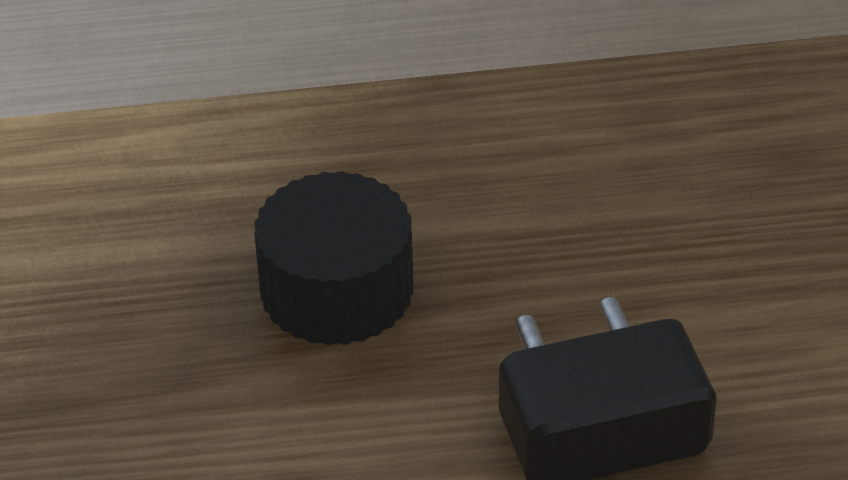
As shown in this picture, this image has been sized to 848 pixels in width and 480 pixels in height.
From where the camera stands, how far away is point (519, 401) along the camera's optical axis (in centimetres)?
48.4

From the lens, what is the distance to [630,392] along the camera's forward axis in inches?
19.02

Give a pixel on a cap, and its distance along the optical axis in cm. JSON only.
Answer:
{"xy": [334, 257], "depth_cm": 51.4}

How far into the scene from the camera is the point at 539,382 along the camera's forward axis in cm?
48.6

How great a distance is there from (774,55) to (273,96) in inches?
4.90

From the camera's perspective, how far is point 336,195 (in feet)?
1.73

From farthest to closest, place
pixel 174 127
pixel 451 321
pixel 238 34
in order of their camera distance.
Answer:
pixel 238 34 > pixel 174 127 > pixel 451 321

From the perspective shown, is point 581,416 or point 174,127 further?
point 174,127

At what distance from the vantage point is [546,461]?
0.48 meters

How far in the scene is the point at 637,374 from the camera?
0.49 metres

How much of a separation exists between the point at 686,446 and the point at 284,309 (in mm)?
94

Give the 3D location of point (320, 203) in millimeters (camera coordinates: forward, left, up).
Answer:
(526, 23, 8)

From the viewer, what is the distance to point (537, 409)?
481 millimetres

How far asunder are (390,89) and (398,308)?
7.8cm

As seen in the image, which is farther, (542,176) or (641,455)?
(542,176)

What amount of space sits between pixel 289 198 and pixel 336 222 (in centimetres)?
1.3

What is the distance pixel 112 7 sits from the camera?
24.81 inches

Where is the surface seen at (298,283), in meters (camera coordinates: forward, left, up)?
(0.512, 0.027, -0.009)
